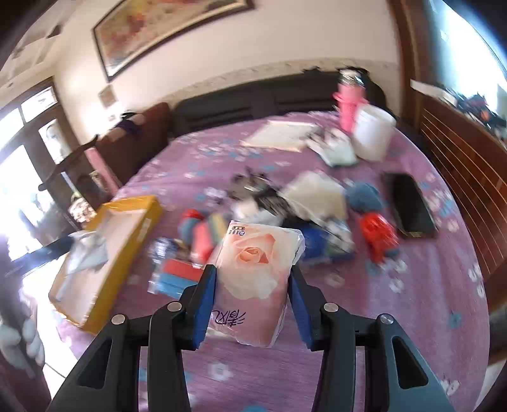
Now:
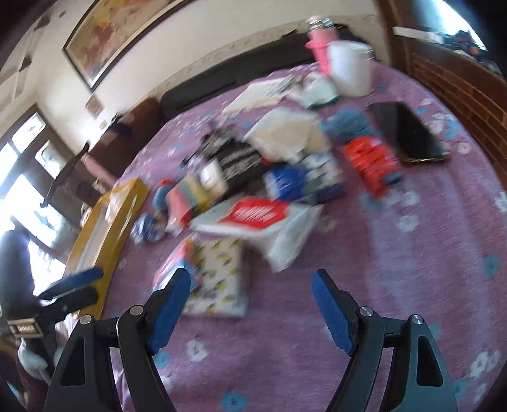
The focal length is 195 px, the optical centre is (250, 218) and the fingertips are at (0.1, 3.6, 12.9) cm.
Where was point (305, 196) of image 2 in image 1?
[324, 256]
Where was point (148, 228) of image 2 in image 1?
[168, 253]
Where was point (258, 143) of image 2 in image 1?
[292, 202]
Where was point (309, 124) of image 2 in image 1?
[336, 194]
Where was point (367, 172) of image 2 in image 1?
[374, 243]
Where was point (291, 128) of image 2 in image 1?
[321, 195]
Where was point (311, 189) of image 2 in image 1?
[329, 251]
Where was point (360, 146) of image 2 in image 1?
[372, 221]
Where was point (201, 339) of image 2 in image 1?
[225, 362]
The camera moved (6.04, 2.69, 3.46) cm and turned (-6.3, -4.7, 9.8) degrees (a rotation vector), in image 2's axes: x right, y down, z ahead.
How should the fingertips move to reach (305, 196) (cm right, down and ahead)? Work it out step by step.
Same point in image 1: (324, 256)
Lens distortion: too large to triangulate
Depth: about 17.9 cm
Right of the camera: about 5.3 cm
Down from the camera: about -2.1 cm
From the fingertips = (right, down, depth) - fingertips = (5.3, -2.1, 17.9) - (0.1, 3.6, 12.9) = (5.2, -5.7, 5.0) cm
Between the fingers? no
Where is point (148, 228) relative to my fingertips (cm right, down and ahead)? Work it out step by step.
Same point in image 1: (168, 253)
Lens distortion: too large to triangulate
Depth: about 26.2 cm
Right of the camera: about -15.2 cm
Down from the camera: about 1.4 cm
From the fingertips = (right, down, depth) - fingertips = (-15.2, 1.4, 26.2) - (0.1, 3.6, 12.9) = (-15.3, -2.2, 13.3) cm
Between the fingers? no
